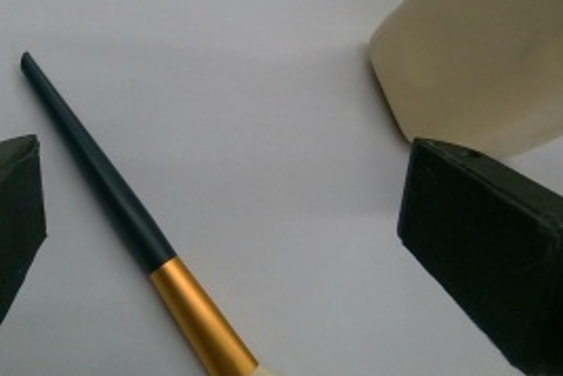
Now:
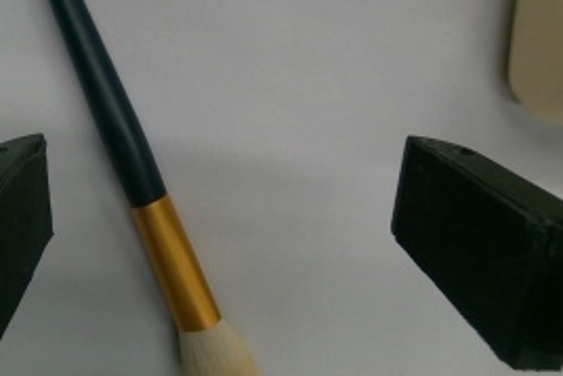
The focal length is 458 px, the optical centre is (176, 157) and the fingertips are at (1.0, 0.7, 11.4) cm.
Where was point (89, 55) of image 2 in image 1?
[87, 153]
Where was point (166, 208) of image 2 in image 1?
[180, 266]
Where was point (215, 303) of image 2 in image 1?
[249, 351]
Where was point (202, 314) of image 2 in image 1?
[239, 363]
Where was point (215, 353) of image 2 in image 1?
out of view
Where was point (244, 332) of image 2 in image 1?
out of view
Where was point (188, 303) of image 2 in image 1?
[223, 357]
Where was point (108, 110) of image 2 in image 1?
[109, 190]
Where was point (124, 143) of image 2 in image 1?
[129, 218]
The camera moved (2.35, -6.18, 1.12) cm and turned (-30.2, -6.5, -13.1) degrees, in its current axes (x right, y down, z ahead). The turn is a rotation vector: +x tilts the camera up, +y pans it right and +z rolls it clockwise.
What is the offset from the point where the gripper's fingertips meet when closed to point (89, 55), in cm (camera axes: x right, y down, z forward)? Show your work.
Match in image 1: (87, 153)
Lens distortion: small
Corrected for the turn = (87, 153) rotated by (30.2, 6.5, 13.1) degrees = (165, -129)
Shift in y = -129 - 55 = -184 px
Pixels from centre = -129 - 157 = -286 px
Depth = (focal length * move down - pixels from centre * move ahead) / shift = (458 * (-6.18) - (-286) * 1.12) / (-184) = (-2830.44 - (-320.32)) / (-184) = -2510.12 / (-184) = 13.6 cm
Right of the camera = (x - centre x) * depth / focal length = (89 - 176) * 13.6 / 458 = -2.6 cm
Down from the camera = (y - centre y) * depth / focal length = (55 - 157) * 13.6 / 458 = -3.0 cm
Offset = (right, down, depth) - fingertips = (-2.6, -3.0, 13.6) - (1.0, 0.7, 11.4) = (-3.6, -3.7, 2.2) cm
If I closed now, would that point be between the fingertips? no
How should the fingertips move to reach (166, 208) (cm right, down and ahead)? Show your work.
Match in image 1: (180, 266)
Lens distortion: small
Corrected for the turn = (180, 266) rotated by (30.2, 6.5, 13.1) degrees = (237, 25)
Shift in y = 25 - 208 = -183 px
Pixels from centre = 25 - 157 = -132 px
Depth = (focal length * move down - pixels from centre * move ahead) / shift = (458 * (-6.18) - (-132) * 1.12) / (-183) = (-2830.44 - (-147.84)) / (-183) = -2682.6 / (-183) = 14.7 cm
Right of the camera = (x - centre x) * depth / focal length = (166 - 176) * 14.7 / 458 = -0.3 cm
Down from the camera = (y - centre y) * depth / focal length = (208 - 157) * 14.7 / 458 = 1.6 cm
Offset = (right, down, depth) - fingertips = (-0.3, 1.6, 14.7) - (1.0, 0.7, 11.4) = (-1.3, 0.9, 3.3) cm
If I closed now, would that point be between the fingertips? no
